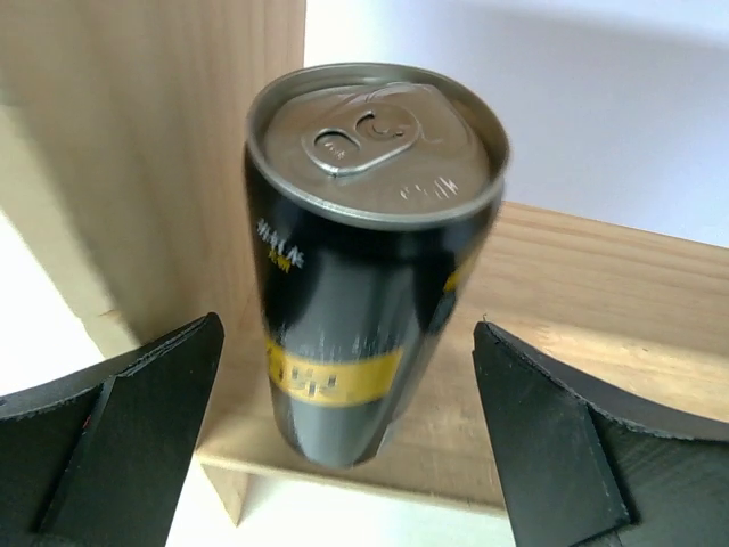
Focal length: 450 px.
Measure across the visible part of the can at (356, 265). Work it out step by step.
True span ≈ 4.7 cm
Edge pixels: (255, 265), (472, 265)
Span in pixels = 472 - 255 = 217 px
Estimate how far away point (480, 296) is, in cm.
25.5
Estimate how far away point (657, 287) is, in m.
0.281
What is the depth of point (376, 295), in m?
0.089
